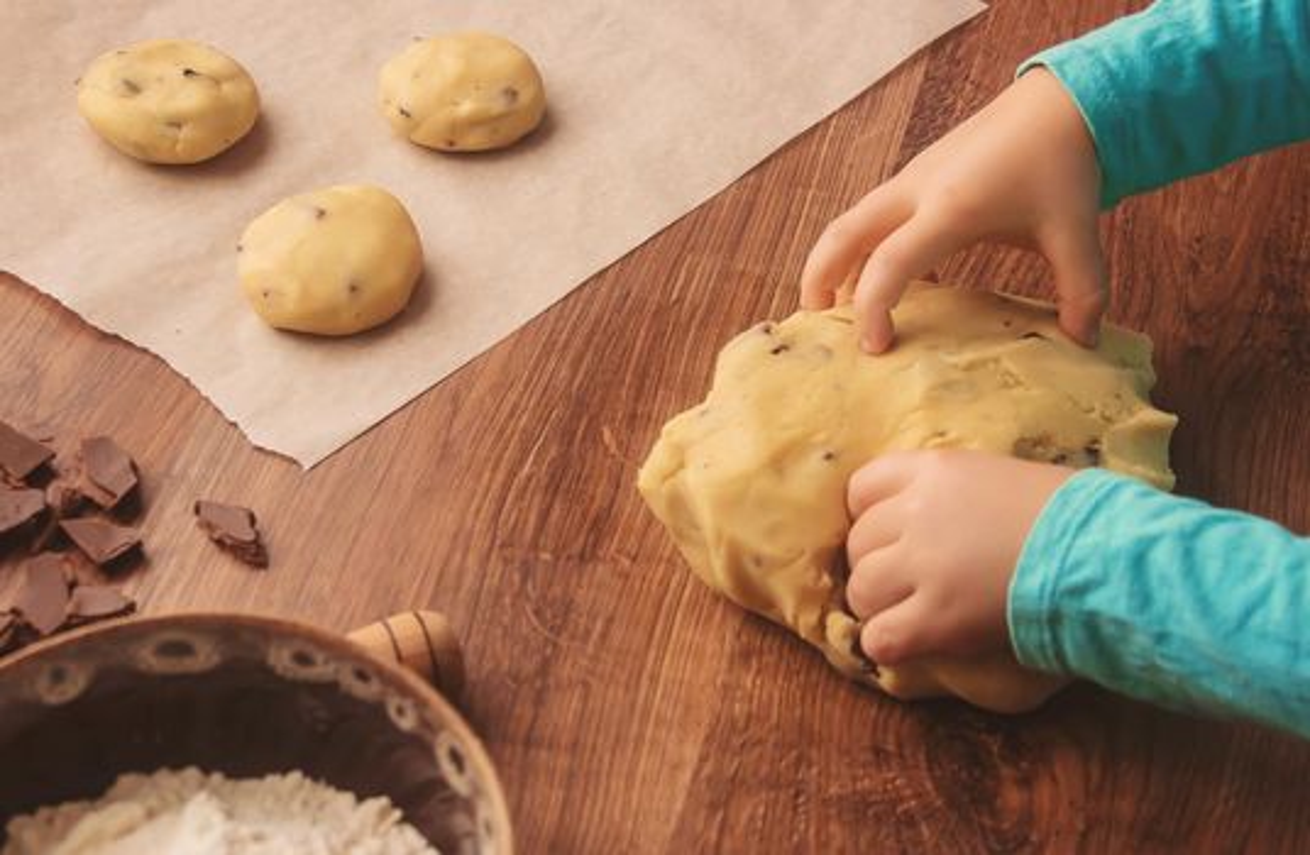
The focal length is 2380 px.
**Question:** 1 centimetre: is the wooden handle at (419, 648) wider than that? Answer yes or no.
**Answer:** Yes.

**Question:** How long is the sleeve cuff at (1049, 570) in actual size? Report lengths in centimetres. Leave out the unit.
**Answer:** 7.4

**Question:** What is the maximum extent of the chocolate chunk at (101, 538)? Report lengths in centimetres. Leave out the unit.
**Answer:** 3.2

